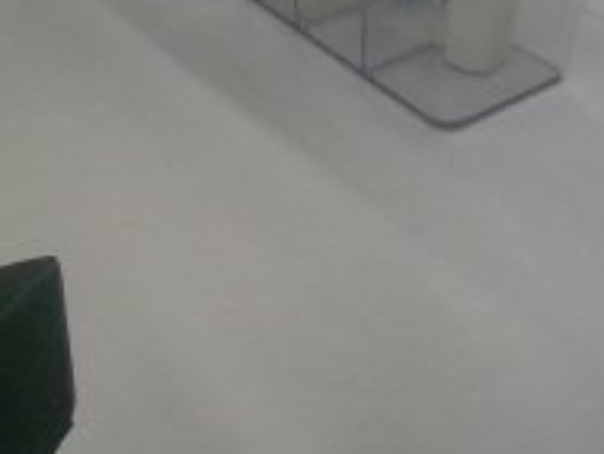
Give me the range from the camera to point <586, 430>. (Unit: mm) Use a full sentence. Point <586, 430> lies at roughly 143 mm from the camera.
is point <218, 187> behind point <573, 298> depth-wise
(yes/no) yes
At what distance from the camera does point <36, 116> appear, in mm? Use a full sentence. Point <36, 116> is at a depth of 232 mm.
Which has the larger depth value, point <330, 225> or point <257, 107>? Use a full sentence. Depth comparison of point <330, 225> and point <257, 107>: the farther is point <257, 107>.
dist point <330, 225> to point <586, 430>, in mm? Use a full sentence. The real-world distance between point <330, 225> and point <586, 430> is approximately 82 mm.
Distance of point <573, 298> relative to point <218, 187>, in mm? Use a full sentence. Measured in 3D, the distance from point <218, 187> to point <573, 298> is 101 mm.
